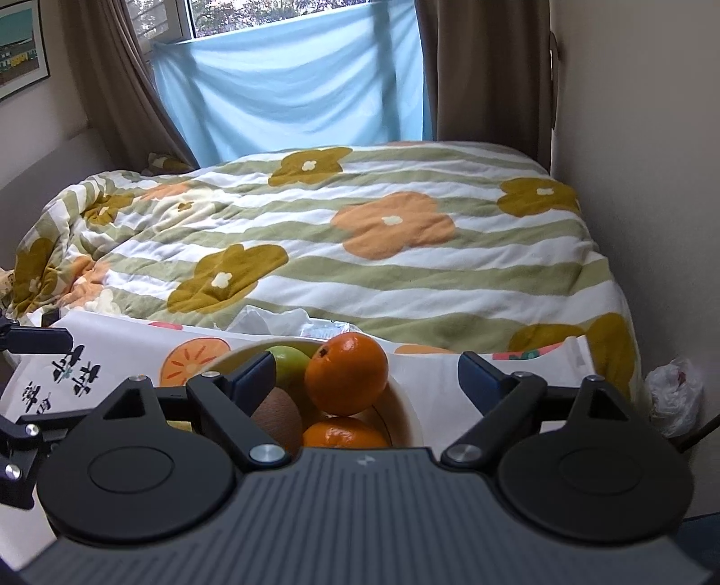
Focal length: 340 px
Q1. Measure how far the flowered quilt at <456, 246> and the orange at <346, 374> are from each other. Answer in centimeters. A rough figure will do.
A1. 55 cm.

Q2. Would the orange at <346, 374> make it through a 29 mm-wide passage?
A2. Nope.

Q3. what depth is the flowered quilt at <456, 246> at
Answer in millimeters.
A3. 690 mm.

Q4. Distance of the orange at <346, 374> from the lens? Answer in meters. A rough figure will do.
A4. 0.20 m.

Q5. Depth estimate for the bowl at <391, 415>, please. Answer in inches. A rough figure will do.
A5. 8 in.

